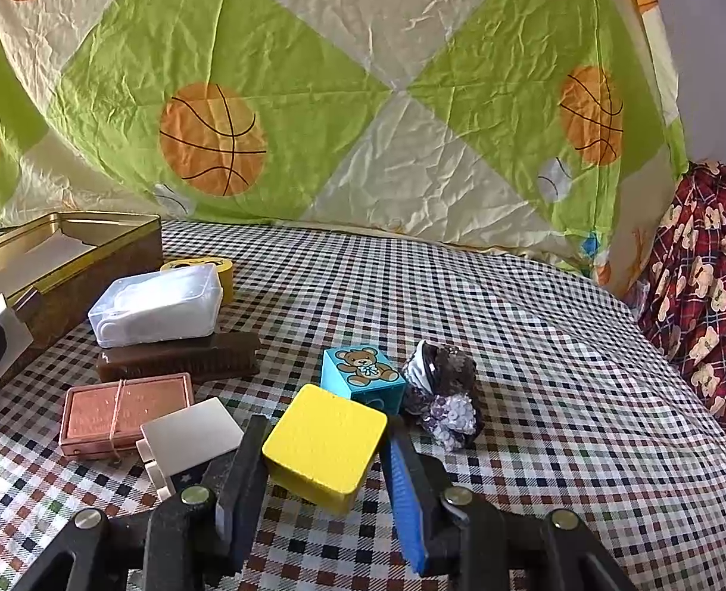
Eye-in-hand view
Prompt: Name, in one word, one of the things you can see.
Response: Tape

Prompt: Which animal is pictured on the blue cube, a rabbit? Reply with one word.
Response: Bear

Prompt: Compare the depth of the blue teddy cube at column 361, row 377 and the yellow block at column 323, row 445; which is closer to the camera?
Response: The yellow block

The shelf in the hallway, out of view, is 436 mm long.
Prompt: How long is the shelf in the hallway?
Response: The shelf in the hallway is 436 mm long.

Prompt: Am I right that the basketball-print sheet at column 320, row 99 is closer to the camera than the white brick at column 192, row 439, or not?
Response: No

Prompt: does the camera sit more than 0.07 m from the copper case at column 123, row 412
Response: Yes

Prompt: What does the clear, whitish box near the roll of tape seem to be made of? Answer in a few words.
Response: Translucent plastic

